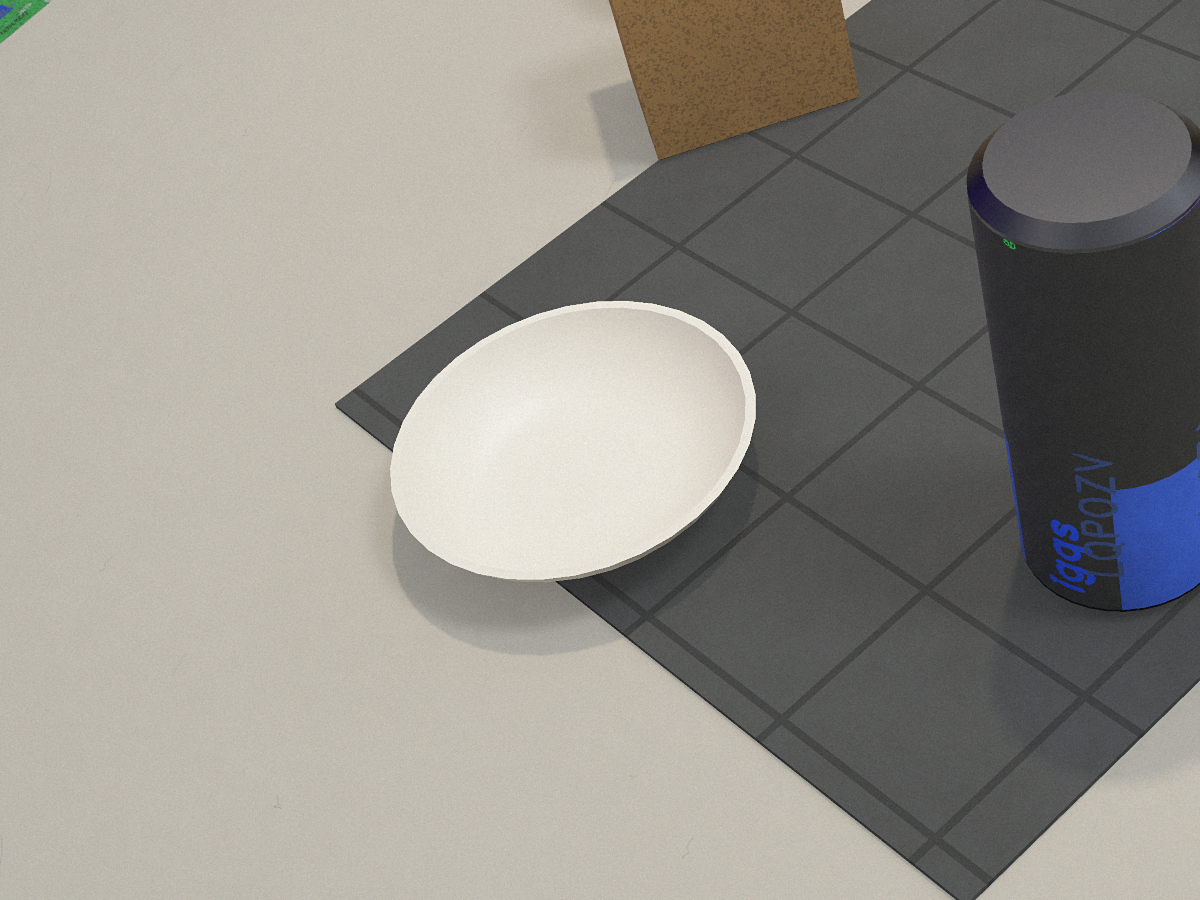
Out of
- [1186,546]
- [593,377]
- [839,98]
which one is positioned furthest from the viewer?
[839,98]

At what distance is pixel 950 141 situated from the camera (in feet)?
2.17

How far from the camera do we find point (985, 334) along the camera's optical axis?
0.60 m

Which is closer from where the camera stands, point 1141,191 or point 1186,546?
point 1141,191

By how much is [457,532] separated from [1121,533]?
0.19 meters

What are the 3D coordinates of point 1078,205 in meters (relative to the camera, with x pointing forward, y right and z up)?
(0.428, 0.103, 0.053)

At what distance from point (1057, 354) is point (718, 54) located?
253 millimetres

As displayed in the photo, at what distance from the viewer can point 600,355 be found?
0.62 metres

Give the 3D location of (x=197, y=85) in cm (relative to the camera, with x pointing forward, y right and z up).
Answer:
(80.7, -16.3, 14.8)

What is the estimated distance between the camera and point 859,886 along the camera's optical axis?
484 mm

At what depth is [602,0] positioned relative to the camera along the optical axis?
30.53 inches

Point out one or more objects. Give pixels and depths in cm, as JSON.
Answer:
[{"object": "bowl", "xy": [573, 441], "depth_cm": 60.5}]

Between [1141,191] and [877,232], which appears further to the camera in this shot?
[877,232]

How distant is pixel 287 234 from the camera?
28.46 inches

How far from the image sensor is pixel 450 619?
576mm

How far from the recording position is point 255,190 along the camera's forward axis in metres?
0.75

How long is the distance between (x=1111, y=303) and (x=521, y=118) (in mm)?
344

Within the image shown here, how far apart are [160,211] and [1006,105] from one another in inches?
12.43
